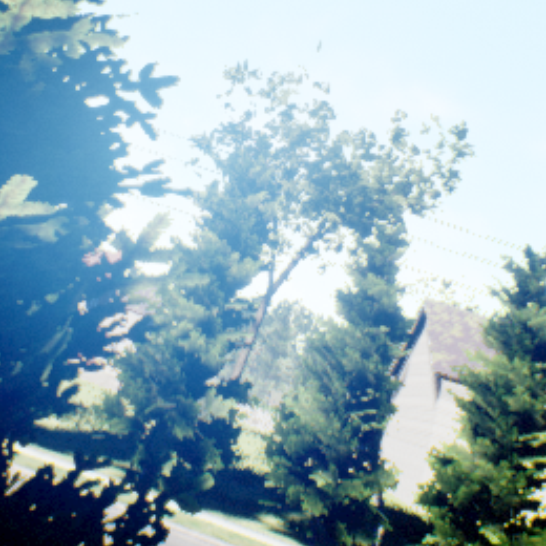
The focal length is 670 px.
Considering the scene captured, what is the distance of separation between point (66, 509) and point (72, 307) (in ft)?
5.20

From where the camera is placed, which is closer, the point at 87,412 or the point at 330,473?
the point at 330,473

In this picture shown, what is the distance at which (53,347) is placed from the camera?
11.0ft

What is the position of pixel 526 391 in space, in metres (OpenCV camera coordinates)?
(8.05, 3.52, 22.85)

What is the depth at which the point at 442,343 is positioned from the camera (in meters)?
36.4

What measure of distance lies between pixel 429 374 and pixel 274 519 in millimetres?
14429

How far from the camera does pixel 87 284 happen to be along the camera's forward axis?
343cm

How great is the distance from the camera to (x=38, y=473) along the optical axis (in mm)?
4485

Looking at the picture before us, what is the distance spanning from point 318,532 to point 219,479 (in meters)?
4.21

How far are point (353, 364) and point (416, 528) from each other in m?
9.06

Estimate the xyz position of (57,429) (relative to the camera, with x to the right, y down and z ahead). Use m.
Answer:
(-8.15, 5.59, 26.98)

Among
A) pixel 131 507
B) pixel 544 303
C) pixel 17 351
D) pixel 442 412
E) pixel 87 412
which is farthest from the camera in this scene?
pixel 442 412

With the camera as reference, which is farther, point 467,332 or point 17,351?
point 467,332

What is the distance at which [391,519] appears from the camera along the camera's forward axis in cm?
2933

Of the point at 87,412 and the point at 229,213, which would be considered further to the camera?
the point at 87,412

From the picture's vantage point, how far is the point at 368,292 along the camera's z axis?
24.1 meters

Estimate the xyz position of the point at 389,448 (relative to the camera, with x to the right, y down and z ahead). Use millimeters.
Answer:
(6585, 9450, 41277)

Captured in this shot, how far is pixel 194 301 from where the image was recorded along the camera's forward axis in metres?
24.0

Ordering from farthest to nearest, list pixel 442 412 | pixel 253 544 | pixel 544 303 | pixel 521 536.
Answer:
pixel 442 412 > pixel 544 303 > pixel 521 536 > pixel 253 544

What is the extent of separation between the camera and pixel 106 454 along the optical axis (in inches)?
1032

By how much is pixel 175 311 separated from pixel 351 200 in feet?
78.2

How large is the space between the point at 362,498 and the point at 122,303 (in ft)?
65.9

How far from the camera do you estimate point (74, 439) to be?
26523 mm
